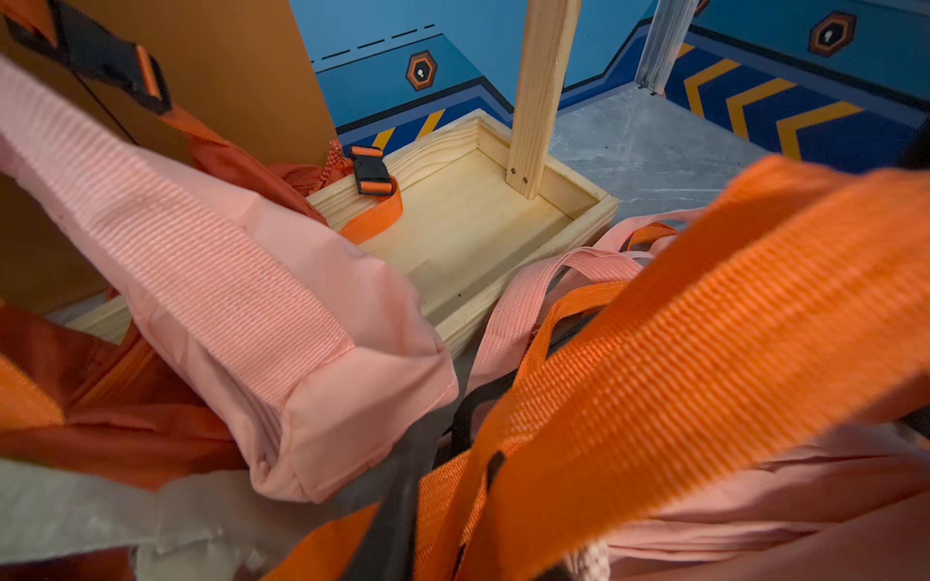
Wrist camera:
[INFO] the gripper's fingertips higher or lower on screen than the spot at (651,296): lower
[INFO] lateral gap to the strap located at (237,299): 7 centimetres to the left
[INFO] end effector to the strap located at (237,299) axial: 3 centimetres
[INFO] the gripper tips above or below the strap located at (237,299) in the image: below
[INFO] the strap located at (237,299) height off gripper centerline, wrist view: 4 centimetres up
